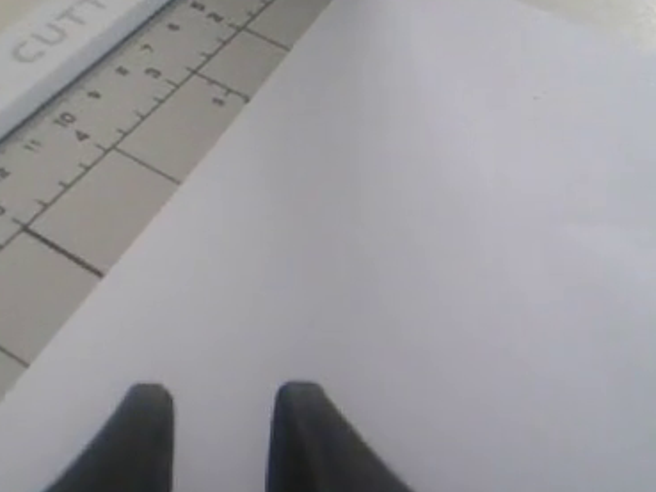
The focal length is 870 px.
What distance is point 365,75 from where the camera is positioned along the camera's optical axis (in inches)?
8.01

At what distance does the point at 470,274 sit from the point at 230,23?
0.09m

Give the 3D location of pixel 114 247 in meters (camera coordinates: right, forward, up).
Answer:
(-0.041, 0.165, 0.000)

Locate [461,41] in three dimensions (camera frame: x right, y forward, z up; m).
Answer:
(0.032, 0.216, 0.049)

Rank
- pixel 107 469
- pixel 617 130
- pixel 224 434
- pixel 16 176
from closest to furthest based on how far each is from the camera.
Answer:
pixel 107 469 → pixel 224 434 → pixel 16 176 → pixel 617 130

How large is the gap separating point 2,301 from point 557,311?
10.2cm

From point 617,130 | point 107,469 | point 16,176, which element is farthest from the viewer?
point 617,130

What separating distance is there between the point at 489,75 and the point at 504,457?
96 mm

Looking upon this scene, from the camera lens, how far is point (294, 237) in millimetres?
171

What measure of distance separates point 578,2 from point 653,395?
0.16 m

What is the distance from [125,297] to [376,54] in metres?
0.09

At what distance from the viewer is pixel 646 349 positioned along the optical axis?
166mm

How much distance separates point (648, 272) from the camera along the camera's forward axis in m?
0.18

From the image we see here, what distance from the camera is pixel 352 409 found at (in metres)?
0.15

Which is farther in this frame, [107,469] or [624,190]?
[624,190]

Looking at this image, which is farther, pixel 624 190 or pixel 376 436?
pixel 624 190

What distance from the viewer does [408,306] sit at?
165 millimetres

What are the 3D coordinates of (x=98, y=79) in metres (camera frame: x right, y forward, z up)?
(-0.051, 0.192, 0.037)

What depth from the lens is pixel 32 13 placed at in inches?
7.54

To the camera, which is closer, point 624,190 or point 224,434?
point 224,434

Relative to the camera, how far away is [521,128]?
19.9cm

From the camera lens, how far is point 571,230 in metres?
0.18
